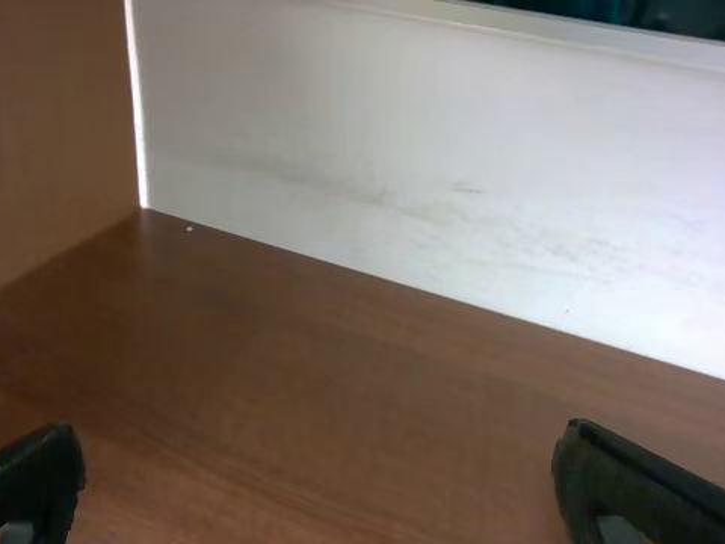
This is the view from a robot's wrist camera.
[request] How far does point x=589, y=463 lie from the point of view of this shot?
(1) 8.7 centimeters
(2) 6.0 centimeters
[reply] 1
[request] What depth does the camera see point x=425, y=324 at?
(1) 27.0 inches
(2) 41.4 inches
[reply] 1
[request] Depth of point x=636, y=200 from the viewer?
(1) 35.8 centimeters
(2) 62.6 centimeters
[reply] 2
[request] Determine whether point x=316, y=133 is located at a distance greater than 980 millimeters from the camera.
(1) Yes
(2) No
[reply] 2
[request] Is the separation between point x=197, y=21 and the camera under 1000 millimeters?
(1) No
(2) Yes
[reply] 2
